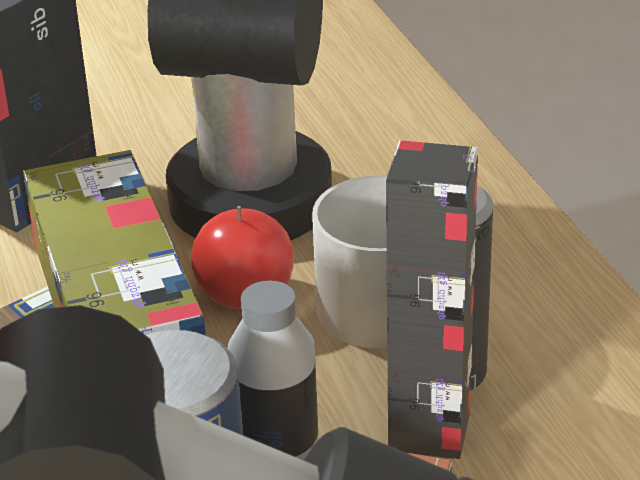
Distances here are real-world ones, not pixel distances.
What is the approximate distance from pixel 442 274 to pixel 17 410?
44.8 cm

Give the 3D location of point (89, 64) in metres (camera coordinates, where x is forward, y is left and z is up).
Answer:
(1.339, 0.196, 0.149)

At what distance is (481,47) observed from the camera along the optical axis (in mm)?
2789

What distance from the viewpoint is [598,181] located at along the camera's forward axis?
2429 millimetres

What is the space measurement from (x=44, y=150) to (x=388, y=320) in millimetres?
359

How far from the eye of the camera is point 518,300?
105.5 cm

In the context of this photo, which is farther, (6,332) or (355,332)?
(355,332)

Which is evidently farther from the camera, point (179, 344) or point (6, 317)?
point (6, 317)

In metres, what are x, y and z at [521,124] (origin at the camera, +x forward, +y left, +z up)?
(2.573, -0.329, 0.189)

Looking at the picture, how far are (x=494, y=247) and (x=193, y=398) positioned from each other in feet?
1.157

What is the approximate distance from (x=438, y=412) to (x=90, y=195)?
11.50 inches

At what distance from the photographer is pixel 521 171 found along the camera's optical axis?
1183 mm

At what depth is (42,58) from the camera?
109.7 cm

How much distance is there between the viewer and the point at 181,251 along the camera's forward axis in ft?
3.651

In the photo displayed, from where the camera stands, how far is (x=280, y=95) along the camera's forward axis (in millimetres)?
1080

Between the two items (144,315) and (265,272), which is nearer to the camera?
(144,315)

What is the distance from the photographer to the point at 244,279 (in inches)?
40.08
